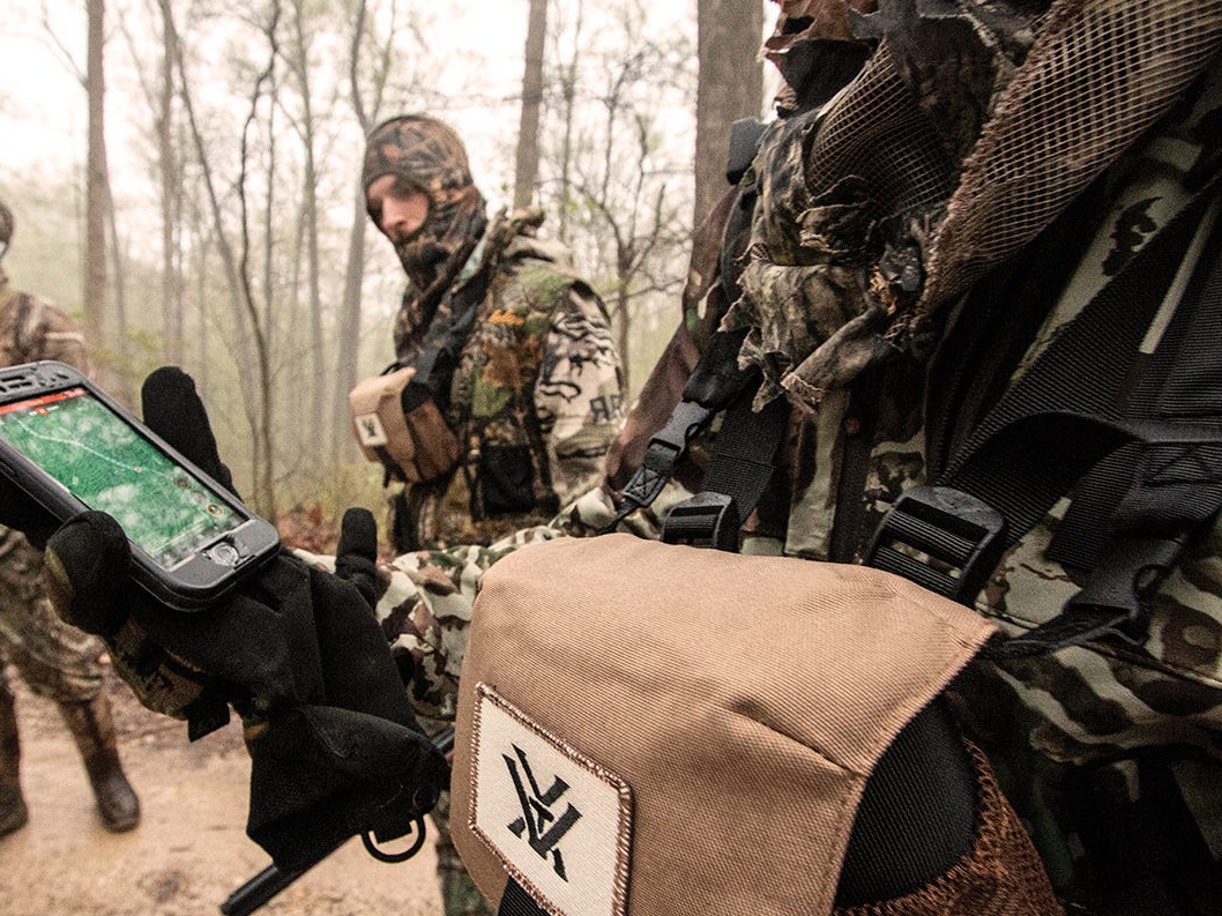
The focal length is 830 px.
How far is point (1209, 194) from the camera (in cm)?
48.6
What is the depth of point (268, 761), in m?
0.68
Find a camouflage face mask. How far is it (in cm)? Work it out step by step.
Position in the image: (444, 218)
Edges: (415, 352), (424, 118)
Apparent size = sqrt((424 - 415)^2 + (352 - 118)^2) = 234 px
Actual size: about 42.5 cm
Depth = focal length * actual size / apparent size = 830 * 42.5 / 234 = 150.7 cm
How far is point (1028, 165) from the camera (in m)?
0.49
